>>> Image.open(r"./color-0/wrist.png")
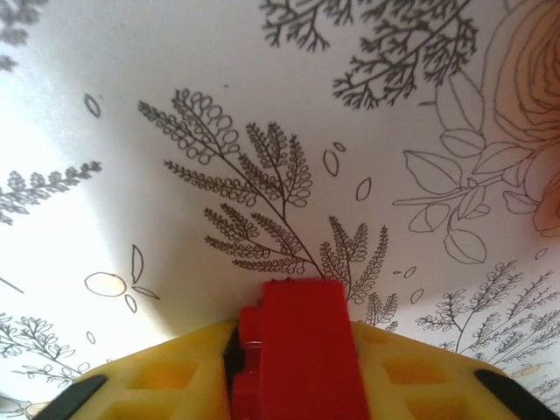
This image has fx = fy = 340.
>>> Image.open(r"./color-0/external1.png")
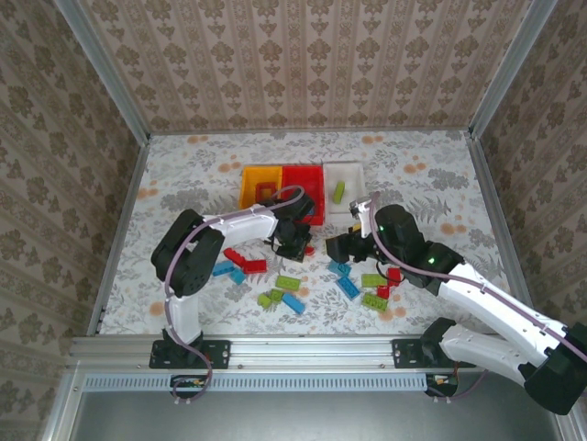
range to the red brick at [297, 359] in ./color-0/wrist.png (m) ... 0.07
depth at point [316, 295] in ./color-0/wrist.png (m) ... 0.08
